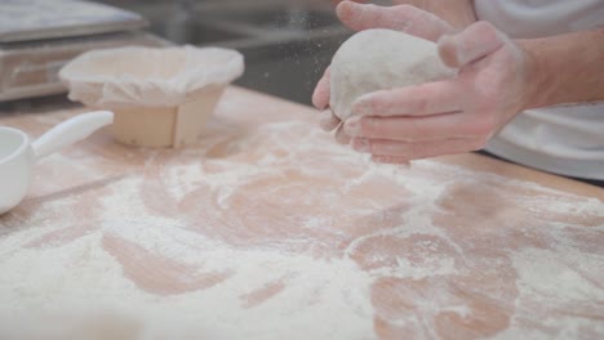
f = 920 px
Q: what is distance of the ball of dough seen at (381, 66) to the camera
A: ~86.7 cm
Q: What depth does the camera see the cardboard basket container seen at (154, 89) at?
A: ~105.8 cm
Q: Estimate the actual length of the cardboard basket container seen at (154, 89).
A: ~21.1 cm
